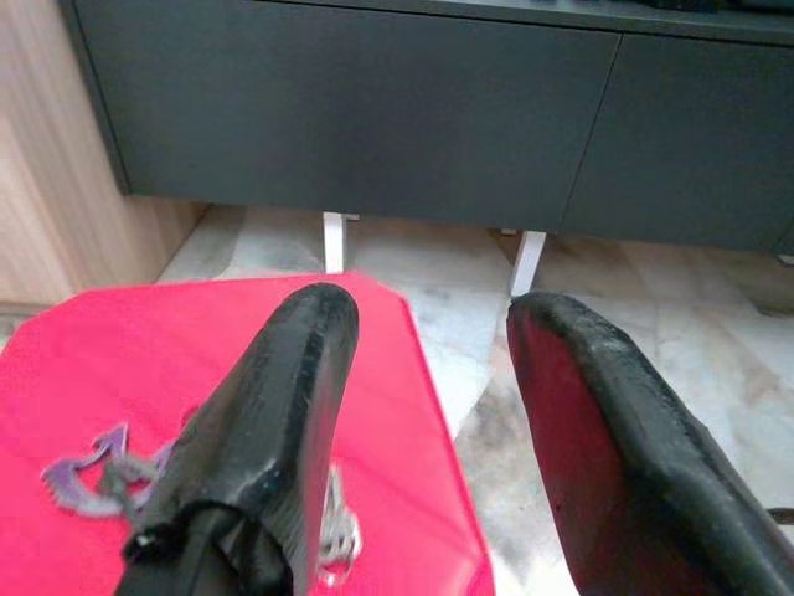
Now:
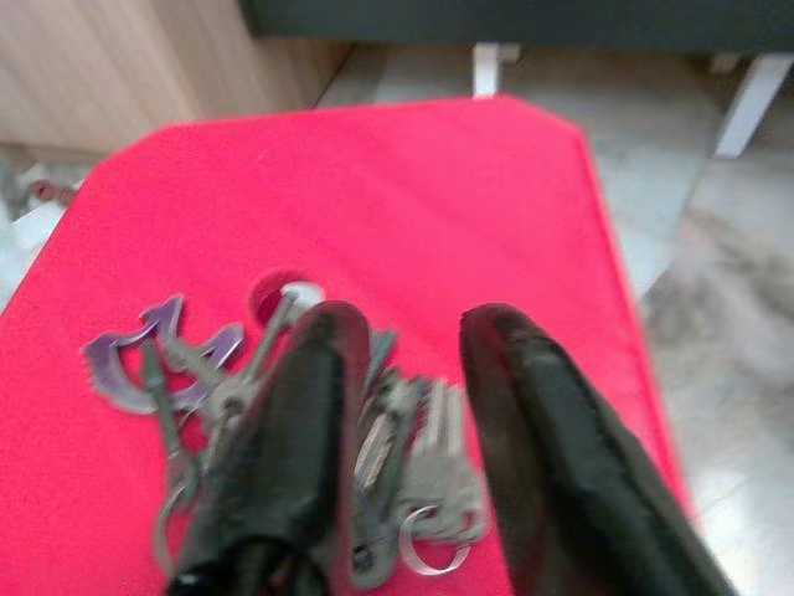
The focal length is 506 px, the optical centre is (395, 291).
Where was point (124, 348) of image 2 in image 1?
[82, 469]
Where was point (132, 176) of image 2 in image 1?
[63, 332]
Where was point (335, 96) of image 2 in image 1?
[197, 244]
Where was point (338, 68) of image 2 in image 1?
[199, 219]
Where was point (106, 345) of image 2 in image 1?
[64, 468]
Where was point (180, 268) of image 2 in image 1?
[120, 403]
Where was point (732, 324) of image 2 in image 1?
hidden
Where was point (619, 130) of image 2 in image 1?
[442, 276]
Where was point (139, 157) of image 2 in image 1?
[68, 316]
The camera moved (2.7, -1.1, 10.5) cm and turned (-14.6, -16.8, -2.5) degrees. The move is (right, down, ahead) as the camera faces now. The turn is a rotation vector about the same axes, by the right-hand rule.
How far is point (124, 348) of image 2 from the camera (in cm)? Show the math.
Match in image 1: (82, 469)
Lens distortion: small
Without the rotation = (82, 469) rotated by (14.6, 16.8, 2.5) degrees = (266, 312)
Shift in x = 266 − 124 = 142 px
Pixels from centre = 266 − 395 = -129 px
Depth = (focal length × move right − pixels from centre × move ahead) / shift = (506 × 2.7 − (-129) × 10.5) / 142 = (1366.2 − (-1354.5)) / 142 = 2720.7 / 142 = 19.2 cm
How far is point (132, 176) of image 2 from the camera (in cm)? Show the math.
Match in image 1: (63, 332)
Lens distortion: small
Without the rotation = (63, 332) rotated by (14.6, 16.8, 2.5) degrees = (244, 194)
Shift in x = 244 − 132 = 112 px
Pixels from centre = 244 − 395 = -151 px
Depth = (focal length × move right − pixels from centre × move ahead) / shift = (506 × 2.7 − (-151) × 10.5) / 112 = (1366.2 − (-1585.5)) / 112 = 2951.7 / 112 = 26.4 cm
